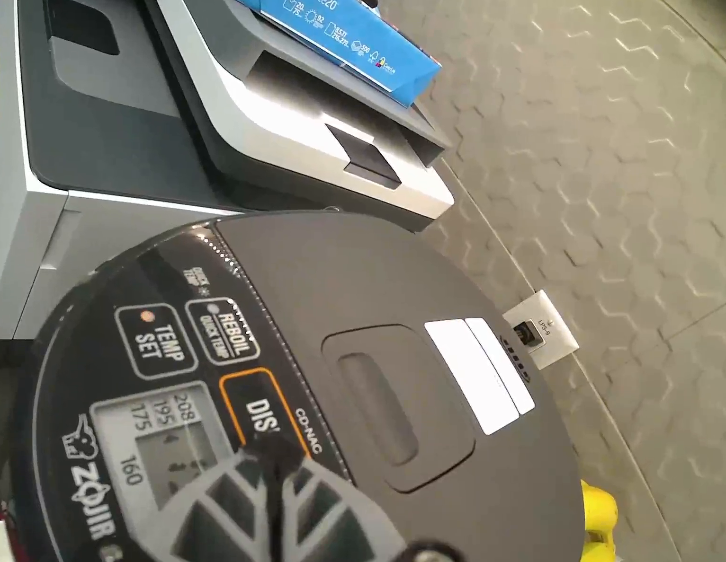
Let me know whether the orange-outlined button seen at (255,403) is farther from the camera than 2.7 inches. yes
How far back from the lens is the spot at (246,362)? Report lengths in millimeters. approximately 128 millimeters
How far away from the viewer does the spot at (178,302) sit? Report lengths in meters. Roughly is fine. approximately 0.13 meters
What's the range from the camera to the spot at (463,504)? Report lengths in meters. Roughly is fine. approximately 0.15 meters
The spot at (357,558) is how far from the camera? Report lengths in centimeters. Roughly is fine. approximately 7 centimeters
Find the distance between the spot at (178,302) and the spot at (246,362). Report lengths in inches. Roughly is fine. approximately 1 inch
